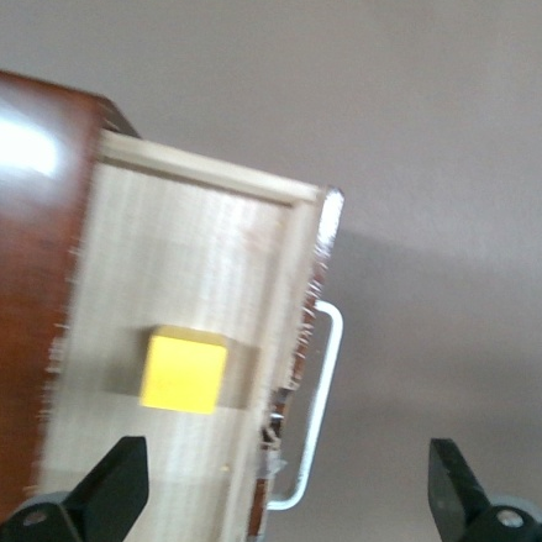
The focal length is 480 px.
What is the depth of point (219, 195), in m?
0.359
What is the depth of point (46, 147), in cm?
26.1
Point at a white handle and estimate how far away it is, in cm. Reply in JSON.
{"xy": [285, 500], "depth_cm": 52.0}
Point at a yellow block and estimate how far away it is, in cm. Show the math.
Position in the image: (184, 364)
Endpoints: (177, 410), (191, 329)
Apparent size = √((191 − 177)² + (410 − 329)²) = 82 px
Real size ≈ 5.6 cm
Distance from the camera = focal length × real size ÷ apparent size = 480 × 5.6 ÷ 82 = 32.8 cm
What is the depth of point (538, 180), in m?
0.546
